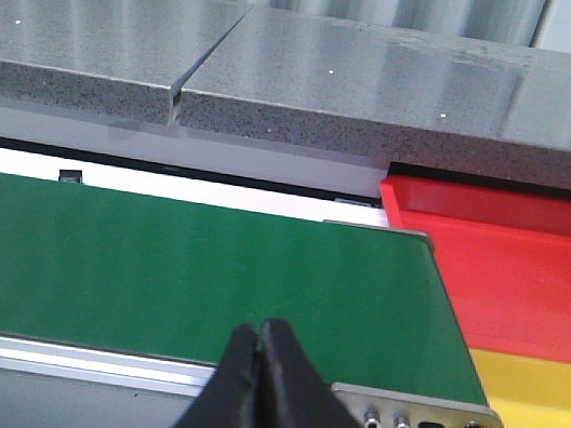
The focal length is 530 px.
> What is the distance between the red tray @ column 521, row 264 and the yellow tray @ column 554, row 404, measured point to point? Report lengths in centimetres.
~17.9 centimetres.
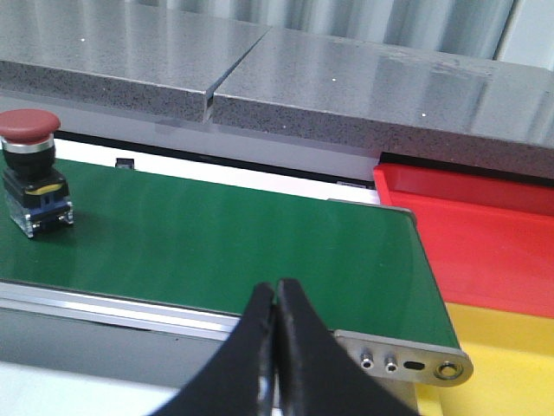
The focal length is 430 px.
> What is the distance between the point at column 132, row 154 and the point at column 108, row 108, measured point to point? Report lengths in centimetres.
~6.2 centimetres.
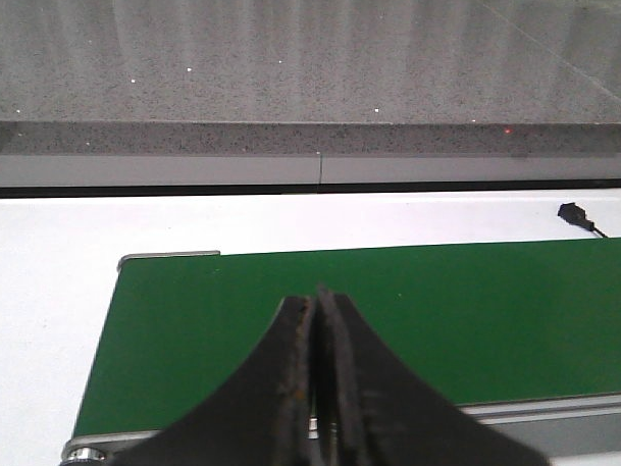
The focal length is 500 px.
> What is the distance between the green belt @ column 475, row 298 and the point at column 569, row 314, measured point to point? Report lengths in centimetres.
~6.6 centimetres.
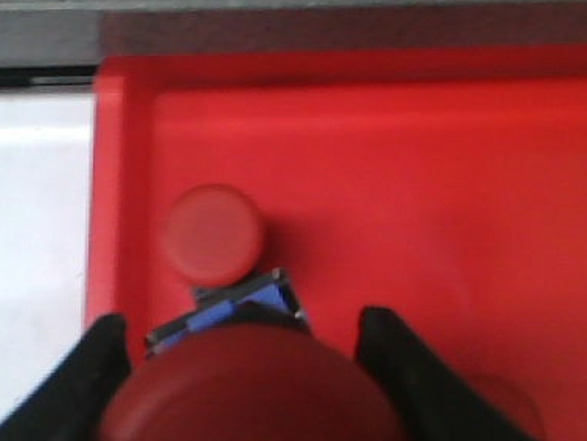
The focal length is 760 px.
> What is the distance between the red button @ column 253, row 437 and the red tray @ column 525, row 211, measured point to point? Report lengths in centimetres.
~30.9 centimetres.
